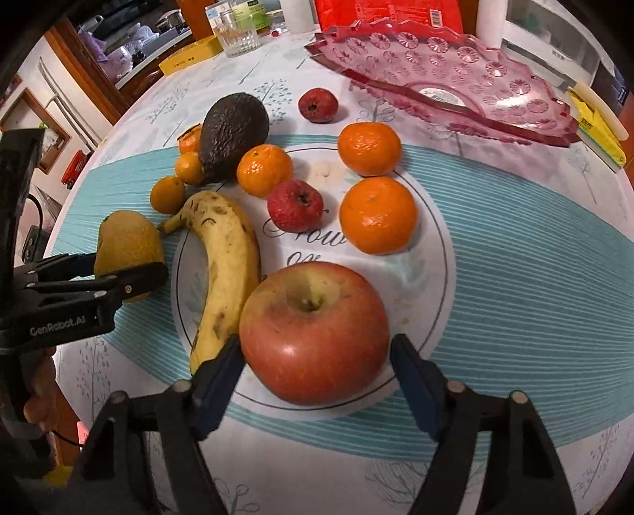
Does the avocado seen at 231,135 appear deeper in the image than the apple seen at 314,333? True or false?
true
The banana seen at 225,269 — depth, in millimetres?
Its depth is about 127mm.
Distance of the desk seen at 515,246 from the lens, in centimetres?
Estimated at 13.4cm.
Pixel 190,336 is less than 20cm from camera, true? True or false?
true
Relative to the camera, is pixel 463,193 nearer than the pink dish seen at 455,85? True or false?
true
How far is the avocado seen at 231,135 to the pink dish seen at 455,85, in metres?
I get 0.273m.
